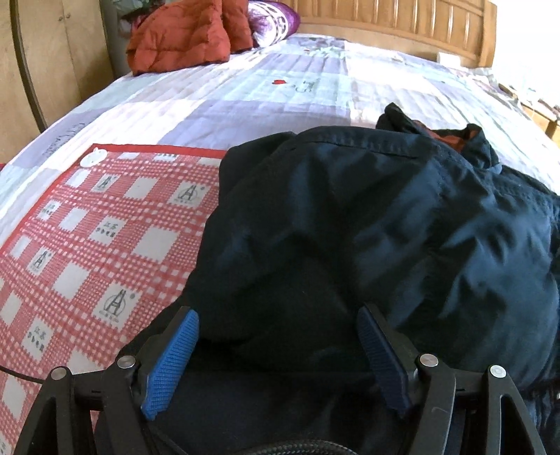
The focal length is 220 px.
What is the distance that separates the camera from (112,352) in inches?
5.07

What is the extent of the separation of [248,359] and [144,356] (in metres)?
0.07

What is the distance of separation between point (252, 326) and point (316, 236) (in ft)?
0.22

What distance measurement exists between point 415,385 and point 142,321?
0.633 ft

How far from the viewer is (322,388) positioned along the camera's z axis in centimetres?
11.2

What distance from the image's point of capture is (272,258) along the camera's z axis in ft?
0.45

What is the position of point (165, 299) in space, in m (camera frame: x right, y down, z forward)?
(-0.098, 0.060, 0.169)

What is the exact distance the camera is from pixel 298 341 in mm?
119

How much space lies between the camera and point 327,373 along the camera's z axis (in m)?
0.11

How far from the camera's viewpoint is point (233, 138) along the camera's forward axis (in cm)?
31.8

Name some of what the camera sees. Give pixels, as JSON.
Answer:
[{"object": "red-and-white checked mat", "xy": [88, 230]}, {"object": "quilted lilac bedspread", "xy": [280, 91]}, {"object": "large dark navy jacket", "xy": [368, 224]}, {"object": "orange puffer jacket", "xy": [179, 38]}, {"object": "orange-lined collar", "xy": [450, 139]}]

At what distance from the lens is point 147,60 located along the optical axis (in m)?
0.57

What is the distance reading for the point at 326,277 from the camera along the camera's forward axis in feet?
0.43

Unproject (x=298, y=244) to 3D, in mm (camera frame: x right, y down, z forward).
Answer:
(13, 9, 137)

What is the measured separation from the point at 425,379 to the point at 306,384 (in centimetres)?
8.4
